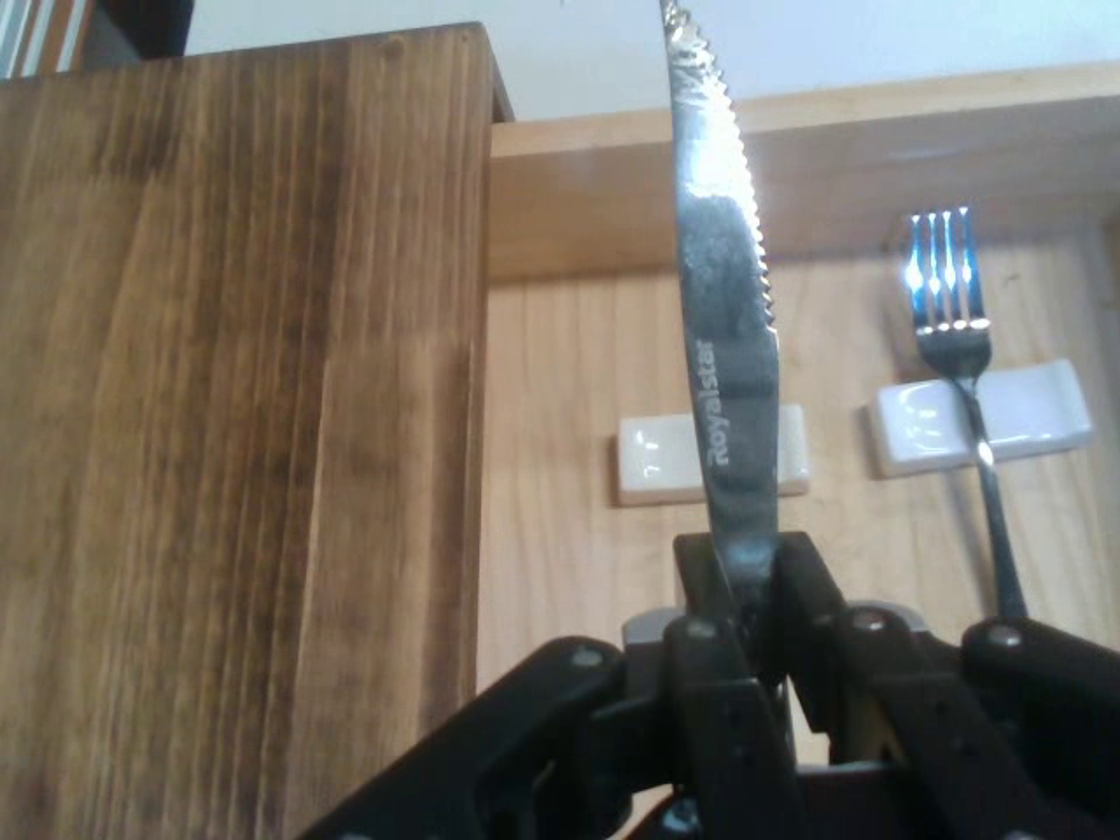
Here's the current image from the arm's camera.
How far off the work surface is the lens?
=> 29.4 cm
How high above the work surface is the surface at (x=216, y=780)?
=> 0.0 cm
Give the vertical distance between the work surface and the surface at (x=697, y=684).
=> 17.0 cm
